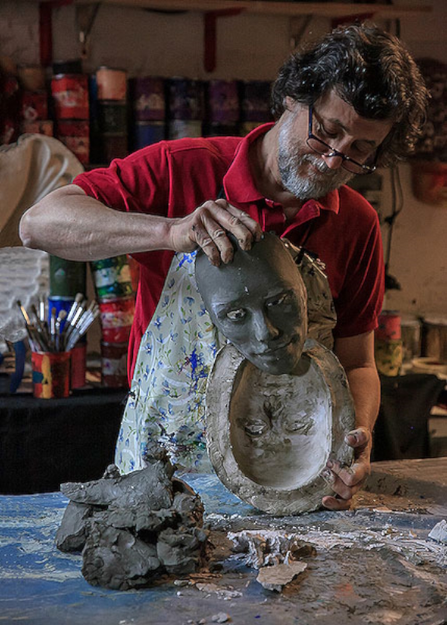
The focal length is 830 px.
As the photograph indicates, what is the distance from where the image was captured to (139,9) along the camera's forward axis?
13.8 ft

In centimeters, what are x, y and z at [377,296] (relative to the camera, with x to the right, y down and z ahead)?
(43, -4, 233)

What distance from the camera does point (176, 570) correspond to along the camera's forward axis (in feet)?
4.97

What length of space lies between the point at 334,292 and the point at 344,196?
265 mm

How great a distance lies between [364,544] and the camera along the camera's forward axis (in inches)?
67.1

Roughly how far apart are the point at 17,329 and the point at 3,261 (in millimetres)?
334

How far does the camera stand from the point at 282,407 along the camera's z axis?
1.98m

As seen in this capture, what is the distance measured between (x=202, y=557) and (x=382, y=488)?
780 mm

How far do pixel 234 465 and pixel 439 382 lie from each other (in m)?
2.14

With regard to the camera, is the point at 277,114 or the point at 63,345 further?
the point at 63,345

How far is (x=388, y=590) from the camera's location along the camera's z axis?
1.50m

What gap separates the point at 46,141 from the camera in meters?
3.68

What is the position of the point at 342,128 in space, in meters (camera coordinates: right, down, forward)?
(0.27, -0.42, 1.92)

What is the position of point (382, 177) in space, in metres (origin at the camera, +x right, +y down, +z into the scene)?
(0.88, -0.75, 4.61)

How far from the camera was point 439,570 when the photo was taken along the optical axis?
5.23 ft

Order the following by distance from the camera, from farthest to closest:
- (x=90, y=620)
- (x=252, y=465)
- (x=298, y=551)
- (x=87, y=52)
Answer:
(x=87, y=52) > (x=252, y=465) > (x=298, y=551) > (x=90, y=620)

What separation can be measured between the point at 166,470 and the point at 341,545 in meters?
0.39

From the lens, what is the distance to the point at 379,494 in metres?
2.15

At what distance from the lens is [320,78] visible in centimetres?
193

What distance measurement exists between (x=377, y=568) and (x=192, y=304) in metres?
0.77

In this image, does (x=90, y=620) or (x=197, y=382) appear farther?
(x=197, y=382)

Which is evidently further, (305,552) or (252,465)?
(252,465)

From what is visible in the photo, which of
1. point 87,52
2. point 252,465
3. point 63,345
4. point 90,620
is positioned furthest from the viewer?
point 87,52
